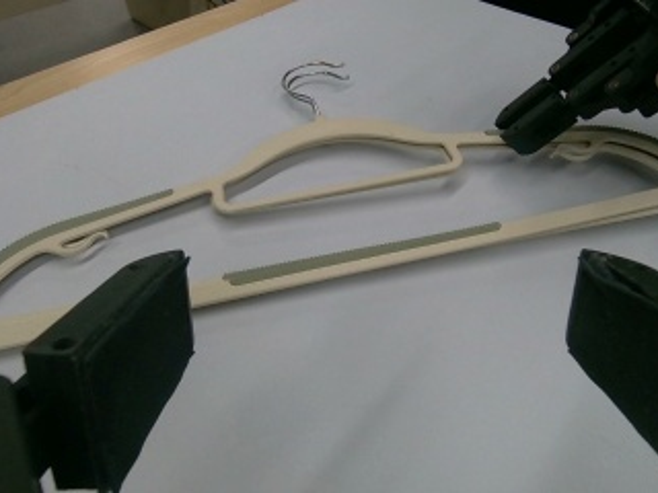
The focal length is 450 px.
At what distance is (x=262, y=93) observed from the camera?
1.179 ft

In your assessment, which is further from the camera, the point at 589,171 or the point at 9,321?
the point at 589,171

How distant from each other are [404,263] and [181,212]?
13.5 cm

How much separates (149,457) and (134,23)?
6.851 feet

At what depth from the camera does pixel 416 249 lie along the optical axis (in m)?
0.25

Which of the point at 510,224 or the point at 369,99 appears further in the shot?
the point at 369,99

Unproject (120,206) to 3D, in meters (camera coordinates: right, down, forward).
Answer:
(-0.125, -0.024, 0.268)

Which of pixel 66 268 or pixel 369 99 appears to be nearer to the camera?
pixel 66 268

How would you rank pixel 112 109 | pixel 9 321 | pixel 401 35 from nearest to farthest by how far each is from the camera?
pixel 9 321, pixel 112 109, pixel 401 35

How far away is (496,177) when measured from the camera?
0.29 metres

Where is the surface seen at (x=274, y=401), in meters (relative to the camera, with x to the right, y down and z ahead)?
(-0.024, 0.067, 0.194)

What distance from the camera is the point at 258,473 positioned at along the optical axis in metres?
0.17

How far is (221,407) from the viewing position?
192 mm

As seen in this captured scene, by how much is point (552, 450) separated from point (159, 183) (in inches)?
10.19

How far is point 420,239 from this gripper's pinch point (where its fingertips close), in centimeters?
14.8

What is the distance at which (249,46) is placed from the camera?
16.22 inches

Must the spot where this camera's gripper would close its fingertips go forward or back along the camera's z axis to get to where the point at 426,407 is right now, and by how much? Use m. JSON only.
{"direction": "forward", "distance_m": 0.078}

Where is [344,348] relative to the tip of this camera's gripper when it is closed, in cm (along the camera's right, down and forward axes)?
(-0.4, 4.1, 9.7)

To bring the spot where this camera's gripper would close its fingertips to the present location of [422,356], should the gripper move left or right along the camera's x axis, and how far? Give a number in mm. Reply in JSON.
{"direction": "right", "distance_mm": 33}

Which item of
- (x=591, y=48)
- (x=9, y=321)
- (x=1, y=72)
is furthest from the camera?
(x=1, y=72)

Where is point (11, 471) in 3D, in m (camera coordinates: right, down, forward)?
(-0.035, 0.025, 0.049)

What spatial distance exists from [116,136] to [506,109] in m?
0.27

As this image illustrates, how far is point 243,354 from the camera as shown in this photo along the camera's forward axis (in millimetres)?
209

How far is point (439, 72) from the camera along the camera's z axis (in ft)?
1.25

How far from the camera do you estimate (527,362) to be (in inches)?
8.08

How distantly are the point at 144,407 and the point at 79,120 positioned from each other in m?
0.33

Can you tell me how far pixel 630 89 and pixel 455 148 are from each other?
0.10m
